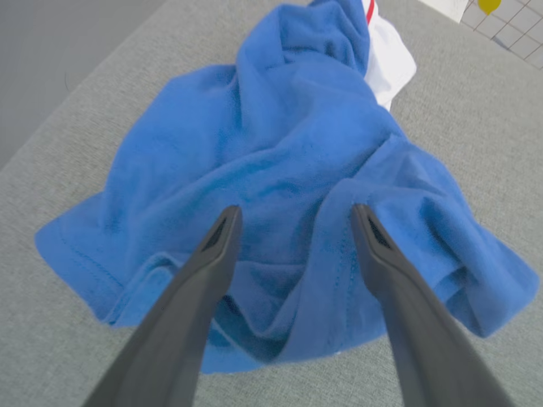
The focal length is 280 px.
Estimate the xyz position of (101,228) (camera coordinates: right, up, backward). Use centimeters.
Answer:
(-10.1, -1.5, -16.7)

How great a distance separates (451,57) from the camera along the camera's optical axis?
0.771 ft

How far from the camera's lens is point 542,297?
0.167 m

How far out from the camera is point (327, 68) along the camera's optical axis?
7.19 inches

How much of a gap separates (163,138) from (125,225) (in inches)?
2.26

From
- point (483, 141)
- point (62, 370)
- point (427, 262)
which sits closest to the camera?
point (427, 262)

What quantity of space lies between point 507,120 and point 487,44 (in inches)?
3.90

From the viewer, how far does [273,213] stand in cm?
15.6

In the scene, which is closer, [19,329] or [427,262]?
[427,262]

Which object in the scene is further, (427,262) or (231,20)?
(231,20)

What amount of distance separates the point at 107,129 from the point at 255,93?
115mm

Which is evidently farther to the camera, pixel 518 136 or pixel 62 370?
pixel 518 136

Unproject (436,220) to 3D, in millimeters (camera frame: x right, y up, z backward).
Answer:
(77, -8, -123)

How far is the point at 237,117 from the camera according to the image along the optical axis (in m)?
0.183

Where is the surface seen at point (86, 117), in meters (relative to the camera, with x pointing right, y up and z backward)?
(-0.140, 0.065, -0.209)

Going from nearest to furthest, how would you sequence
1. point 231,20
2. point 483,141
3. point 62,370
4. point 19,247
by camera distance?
point 62,370 < point 19,247 < point 483,141 < point 231,20

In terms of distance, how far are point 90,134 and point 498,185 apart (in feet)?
0.998

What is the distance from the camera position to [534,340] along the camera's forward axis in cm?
16.0

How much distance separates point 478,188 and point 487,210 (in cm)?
1.7

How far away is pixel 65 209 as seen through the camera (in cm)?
18.3

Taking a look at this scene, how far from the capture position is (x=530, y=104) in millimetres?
225

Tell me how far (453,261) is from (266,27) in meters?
0.186

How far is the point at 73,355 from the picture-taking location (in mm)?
157
